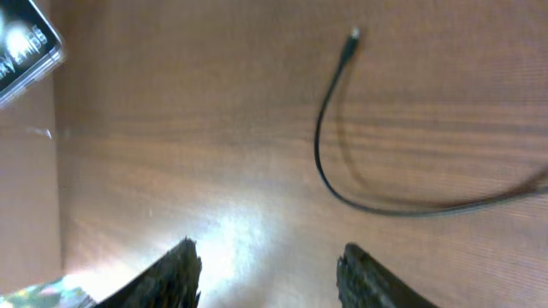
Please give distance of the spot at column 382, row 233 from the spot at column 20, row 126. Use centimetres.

~82.6 centimetres.

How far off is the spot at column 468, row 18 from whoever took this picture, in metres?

~0.195 metres.

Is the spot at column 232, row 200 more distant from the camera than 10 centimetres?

Yes.

